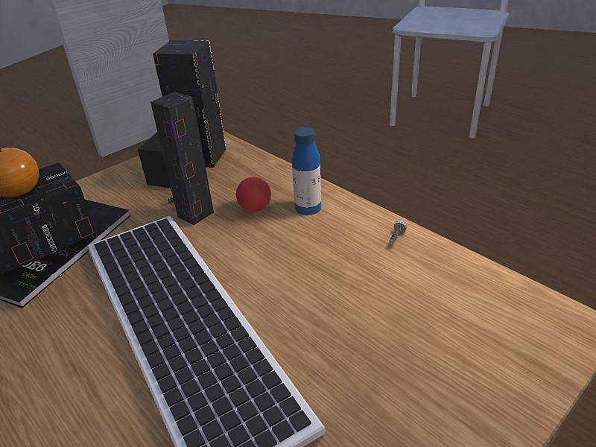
Q: I want to know how far the spot at (530, 355) is from the camera. Reply in plain English.
A: The estimated depth of the spot at (530, 355) from the camera is 55.9 cm.
Q: How far from the camera would you say the ball seen at (253, 194) is? Reply in plain English.
A: The picture puts the ball seen at (253, 194) at a depth of 77.4 cm.
Q: closest to cam between the spot at (410, 196) and the keyboard seen at (198, 346)? Reply in plain English.
A: Of the spot at (410, 196) and the keyboard seen at (198, 346), nearest the camera position is the keyboard seen at (198, 346).
